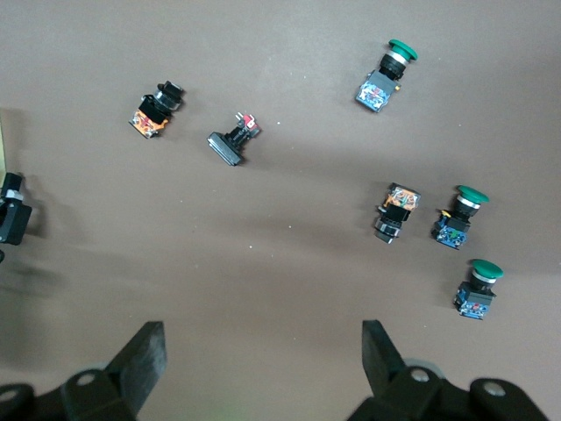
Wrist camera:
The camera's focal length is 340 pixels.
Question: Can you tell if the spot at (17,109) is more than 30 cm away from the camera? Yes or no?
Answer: Yes

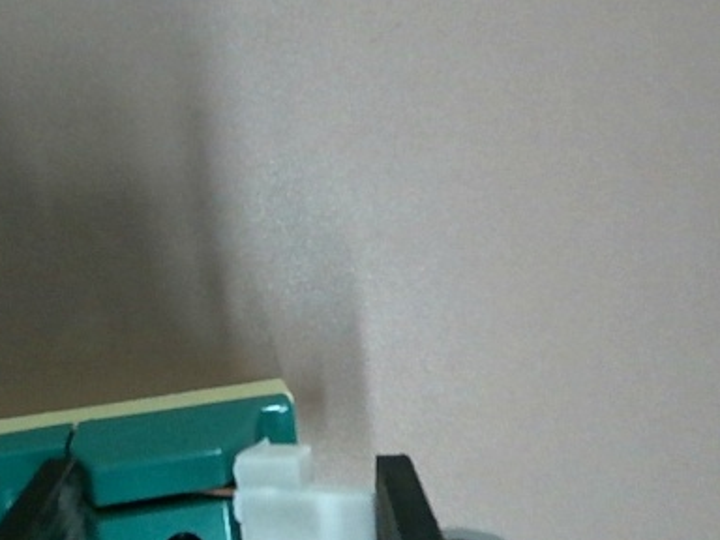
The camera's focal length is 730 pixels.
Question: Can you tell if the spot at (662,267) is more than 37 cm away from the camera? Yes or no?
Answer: No

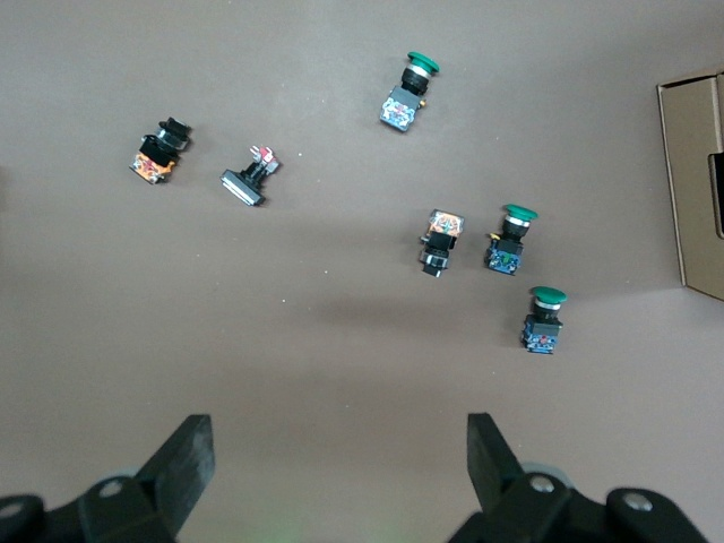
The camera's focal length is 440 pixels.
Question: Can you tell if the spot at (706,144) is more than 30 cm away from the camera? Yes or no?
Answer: Yes

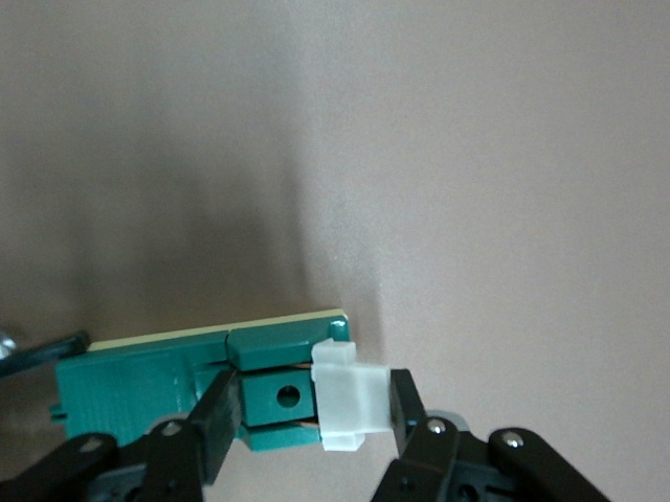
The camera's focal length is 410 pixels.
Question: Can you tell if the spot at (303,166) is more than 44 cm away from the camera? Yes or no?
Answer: No

